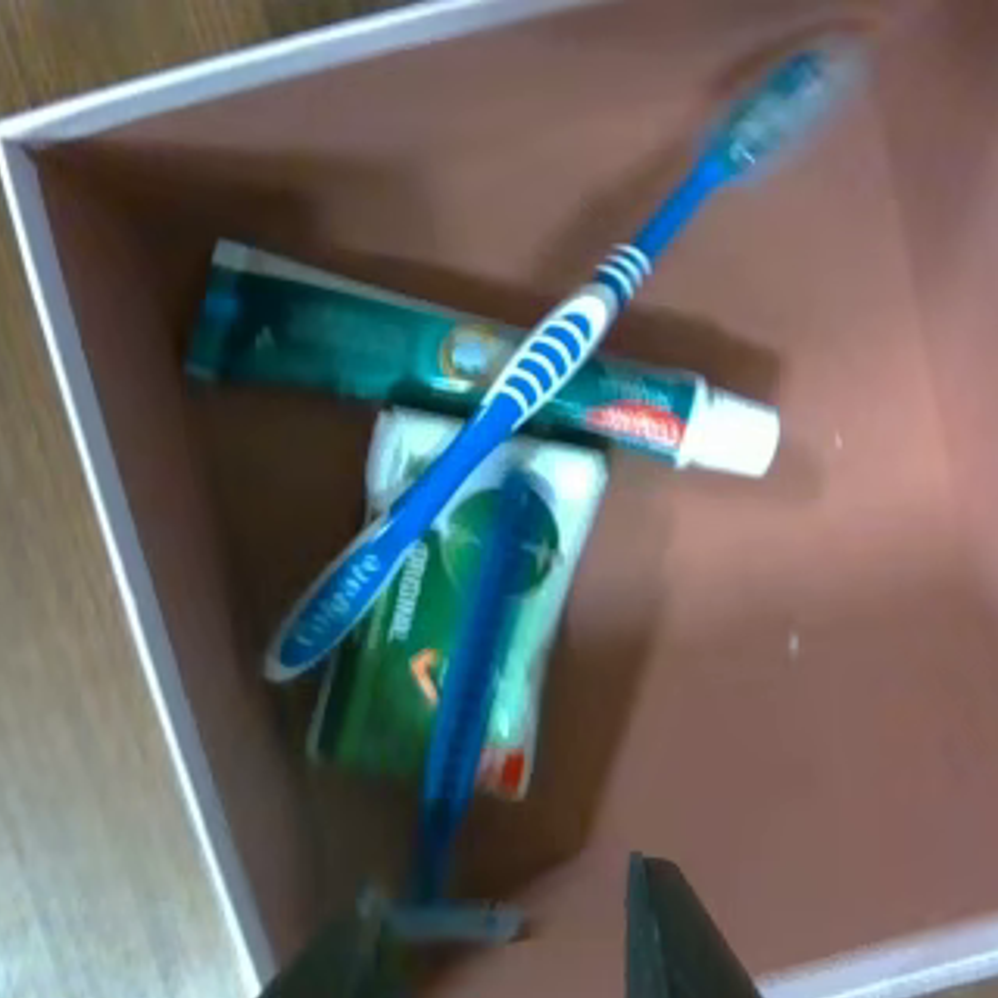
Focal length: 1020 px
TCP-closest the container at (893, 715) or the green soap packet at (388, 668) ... the green soap packet
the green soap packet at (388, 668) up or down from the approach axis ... down
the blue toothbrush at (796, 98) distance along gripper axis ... 21.6 cm
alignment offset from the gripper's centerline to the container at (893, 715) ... 11.7 cm right, 8.6 cm down
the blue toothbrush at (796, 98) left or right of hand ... right
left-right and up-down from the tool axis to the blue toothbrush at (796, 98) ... 8.3 cm right, 7.1 cm up
